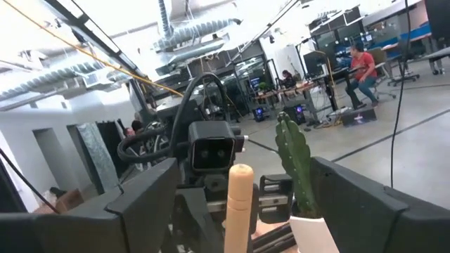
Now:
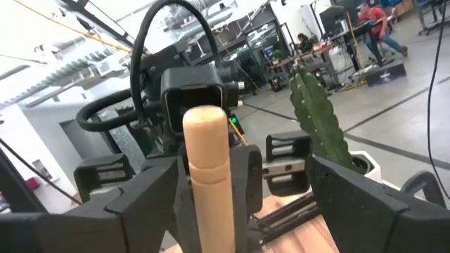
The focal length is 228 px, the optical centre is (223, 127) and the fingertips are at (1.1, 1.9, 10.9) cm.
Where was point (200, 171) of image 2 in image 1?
[236, 202]
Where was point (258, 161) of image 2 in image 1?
[256, 197]
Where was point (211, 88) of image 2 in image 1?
[227, 139]
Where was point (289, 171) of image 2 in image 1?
[276, 203]
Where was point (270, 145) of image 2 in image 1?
[263, 183]
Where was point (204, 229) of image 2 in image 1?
[230, 239]
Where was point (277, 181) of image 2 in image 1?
[265, 211]
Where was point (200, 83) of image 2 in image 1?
[220, 136]
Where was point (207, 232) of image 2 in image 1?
[231, 242]
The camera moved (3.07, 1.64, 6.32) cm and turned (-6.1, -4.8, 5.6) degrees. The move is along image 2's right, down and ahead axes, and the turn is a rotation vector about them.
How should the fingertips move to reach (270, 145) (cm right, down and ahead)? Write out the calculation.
Match in image 1: (263, 183)
Lens distortion: small
Corrected for the turn = (263, 183) rotated by (6.1, 4.8, -5.6) degrees = (286, 154)
Parallax in x = 286 - 270 = 16 px
Pixels from centre = 286 - 223 = 63 px
Depth = (focal length * move right - pixels from centre * move ahead) / parallax = (228 * 3.07 - 63 * 6.32) / 16 = (699.96 - 398.16) / 16 = 301.8 / 16 = 18.9 cm
Right of the camera = (x - centre x) * depth / focal length = (270 - 223) * 18.9 / 228 = 3.9 cm
Down from the camera = (y - centre y) * depth / focal length = (145 - 127) * 18.9 / 228 = 1.5 cm
From the fingertips = (right, down, depth) - fingertips = (3.9, 1.5, 18.9) - (1.1, 1.9, 10.9) = (2.8, -0.4, 8.0) cm
Between the fingers? no
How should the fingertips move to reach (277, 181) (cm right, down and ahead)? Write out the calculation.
Match in image 1: (265, 211)
Lens distortion: small
Corrected for the turn = (265, 211) rotated by (6.1, 4.8, -5.6) degrees = (290, 180)
Parallax in x = 290 - 277 = 13 px
Pixels from centre = 290 - 223 = 67 px
Depth = (focal length * move right - pixels from centre * move ahead) / parallax = (228 * 3.07 - 67 * 6.32) / 13 = (699.96 - 423.44) / 13 = 276.52 / 13 = 21.3 cm
Right of the camera = (x - centre x) * depth / focal length = (277 - 223) * 21.3 / 228 = 5.0 cm
Down from the camera = (y - centre y) * depth / focal length = (181 - 127) * 21.3 / 228 = 5.0 cm
From the fingertips = (right, down, depth) - fingertips = (5.0, 5.0, 21.3) - (1.1, 1.9, 10.9) = (3.9, 3.1, 10.4) cm
Between the fingers? no
